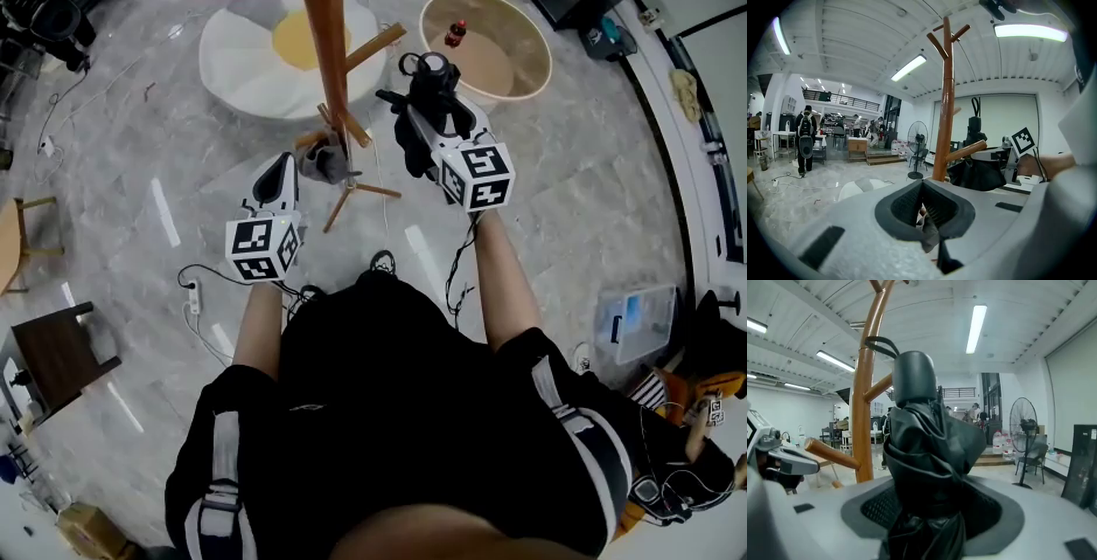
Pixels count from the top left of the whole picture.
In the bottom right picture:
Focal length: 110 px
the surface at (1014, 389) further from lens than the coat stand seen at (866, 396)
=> Yes.
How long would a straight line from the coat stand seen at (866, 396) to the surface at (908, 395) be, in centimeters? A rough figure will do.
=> 12 centimeters.
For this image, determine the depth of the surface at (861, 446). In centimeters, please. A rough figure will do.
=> 17 centimeters.
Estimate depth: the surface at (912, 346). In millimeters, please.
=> 2333 millimeters.
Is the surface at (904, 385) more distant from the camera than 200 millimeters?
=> No.
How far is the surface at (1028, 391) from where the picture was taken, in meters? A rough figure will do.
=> 2.16 meters.
